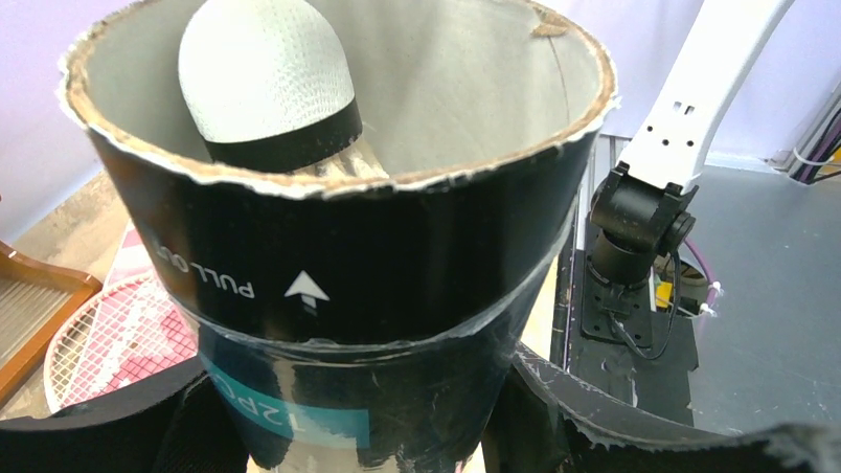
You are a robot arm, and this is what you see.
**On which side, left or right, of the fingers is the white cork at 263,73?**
Left

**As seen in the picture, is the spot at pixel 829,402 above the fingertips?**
No

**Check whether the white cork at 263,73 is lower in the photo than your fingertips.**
No

